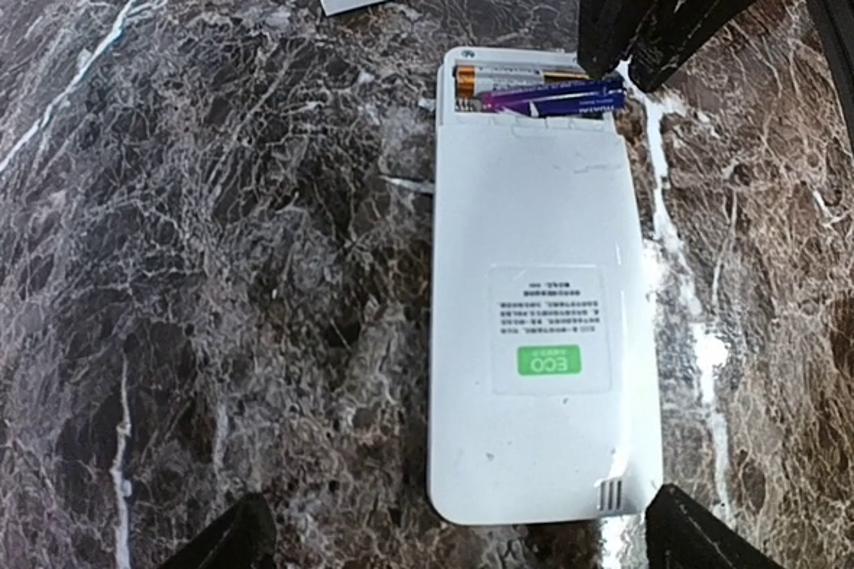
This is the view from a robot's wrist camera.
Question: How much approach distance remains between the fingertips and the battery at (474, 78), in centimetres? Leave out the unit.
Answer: 9.2

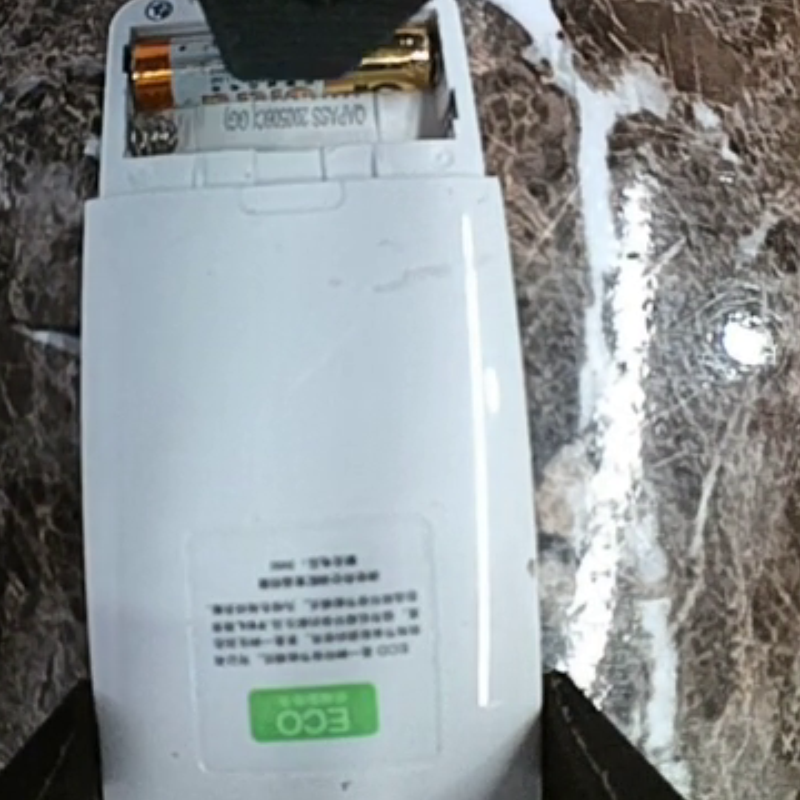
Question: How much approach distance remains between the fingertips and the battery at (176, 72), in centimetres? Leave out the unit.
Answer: 4.5

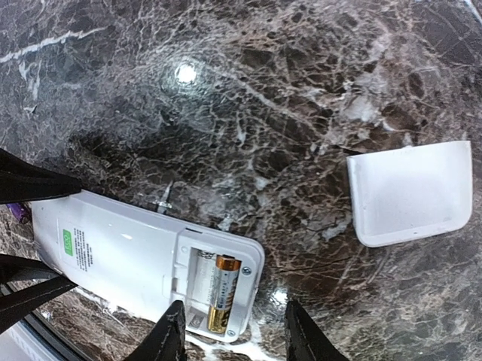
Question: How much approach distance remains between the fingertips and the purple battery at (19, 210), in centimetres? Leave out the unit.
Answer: 5.7

